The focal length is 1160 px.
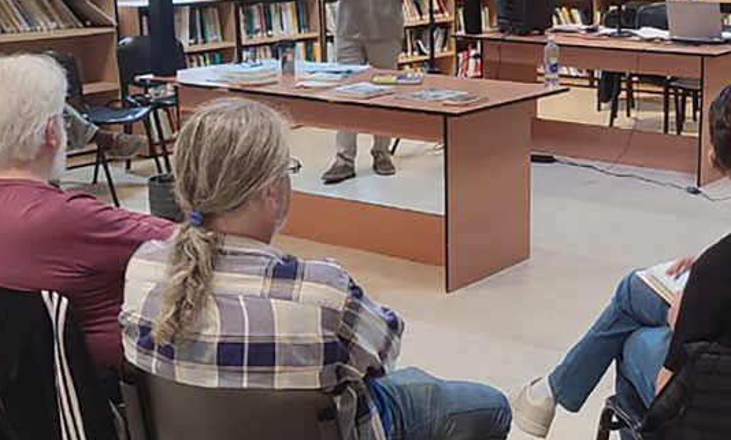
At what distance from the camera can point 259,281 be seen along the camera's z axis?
1.87 metres

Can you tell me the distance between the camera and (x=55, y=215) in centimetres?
241

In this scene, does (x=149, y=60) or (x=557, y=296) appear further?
(x=149, y=60)

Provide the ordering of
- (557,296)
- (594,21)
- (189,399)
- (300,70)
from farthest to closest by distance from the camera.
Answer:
(594,21) > (300,70) > (557,296) > (189,399)

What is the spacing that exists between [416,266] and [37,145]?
8.27 feet

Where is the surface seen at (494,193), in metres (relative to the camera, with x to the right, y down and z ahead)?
(0.52, -0.11, 4.66)

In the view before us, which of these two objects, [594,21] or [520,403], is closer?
[520,403]

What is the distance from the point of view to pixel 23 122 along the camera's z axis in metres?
2.49

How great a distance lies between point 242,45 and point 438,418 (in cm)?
614

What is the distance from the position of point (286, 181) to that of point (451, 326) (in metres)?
2.15

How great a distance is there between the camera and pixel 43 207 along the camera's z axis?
2.42 metres

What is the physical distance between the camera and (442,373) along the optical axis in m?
3.70

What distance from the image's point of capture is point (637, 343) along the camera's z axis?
7.81 feet

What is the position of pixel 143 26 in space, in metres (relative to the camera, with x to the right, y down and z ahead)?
(-1.35, -1.19, 7.49)

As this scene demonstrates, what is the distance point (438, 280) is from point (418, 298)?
241mm

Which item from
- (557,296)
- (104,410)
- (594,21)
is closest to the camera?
(104,410)

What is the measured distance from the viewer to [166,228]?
250 cm

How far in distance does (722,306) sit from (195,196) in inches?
35.3

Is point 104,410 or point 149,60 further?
point 149,60

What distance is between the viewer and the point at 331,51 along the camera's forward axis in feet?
27.5

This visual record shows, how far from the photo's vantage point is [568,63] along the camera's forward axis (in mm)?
6547

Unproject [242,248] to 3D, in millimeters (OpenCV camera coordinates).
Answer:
(-194, 47, 1925)

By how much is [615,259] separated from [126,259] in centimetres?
279
